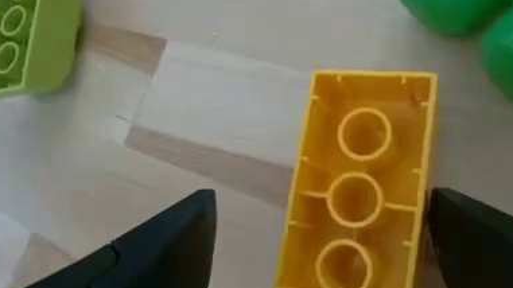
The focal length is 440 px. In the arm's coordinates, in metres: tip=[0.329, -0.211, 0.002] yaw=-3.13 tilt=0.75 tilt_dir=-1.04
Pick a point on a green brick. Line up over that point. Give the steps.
Green brick: pixel (26, 50)
Spot straight below the gripper: (331, 210)
Error right in the picture ≈ -0.110 m
Error up in the picture ≈ 0.061 m
Picture right, in the arm's axes = (cos(yaw), sin(yaw)) = (cos(-3.13), sin(-3.13)) = (-1.000, -0.012)
Picture up, in the arm's axes = (-sin(yaw), cos(yaw)) = (0.012, -1.000)
Move = error right · picture right + error up · picture up = -0.110 · (-1.000, -0.012) + 0.061 · (0.012, -1.000) = (0.111, -0.060) m
Target = tip + move = (0.329, -0.211) + (0.111, -0.060) = (0.440, -0.271) m
Distance to move = √(0.111² + (-0.060)²) = 0.126 m
Already lined up (within 0.02 m)? 0.126 ≥ 0.02, so no
